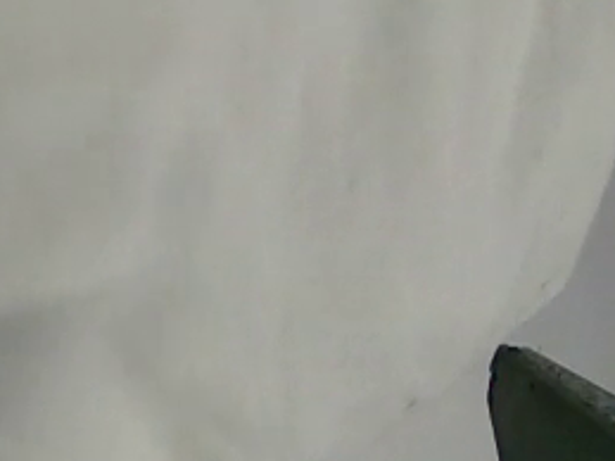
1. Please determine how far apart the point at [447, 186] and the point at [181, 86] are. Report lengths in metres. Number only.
0.091
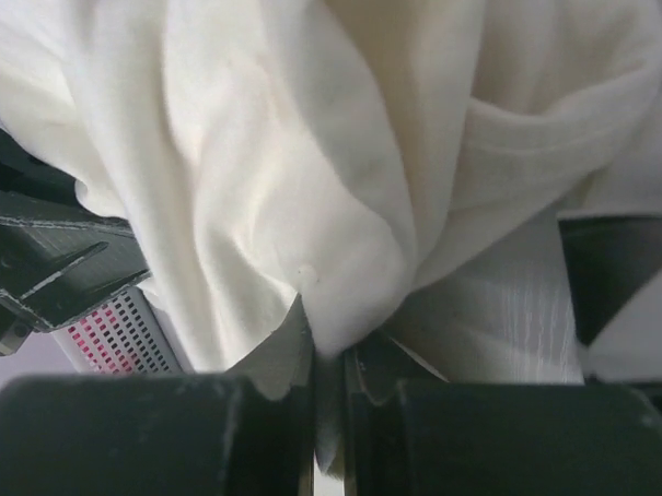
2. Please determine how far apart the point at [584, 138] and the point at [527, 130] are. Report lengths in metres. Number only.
0.010
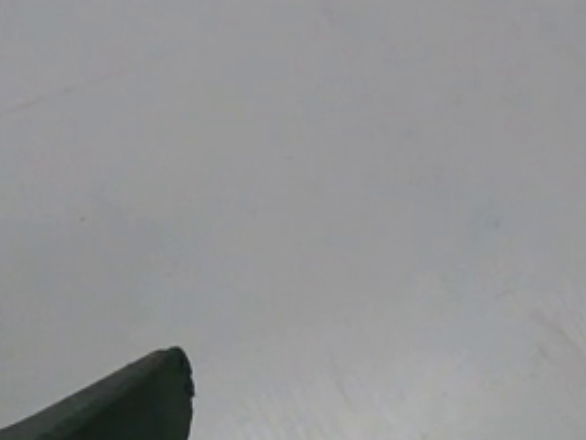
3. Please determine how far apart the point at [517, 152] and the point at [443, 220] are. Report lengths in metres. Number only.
0.062
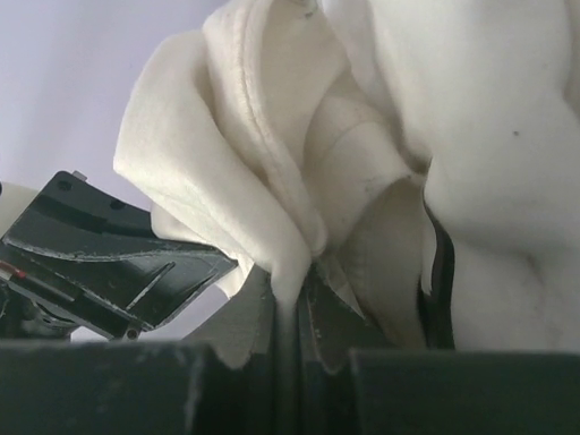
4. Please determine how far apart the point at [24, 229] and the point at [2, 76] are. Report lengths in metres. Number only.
0.569
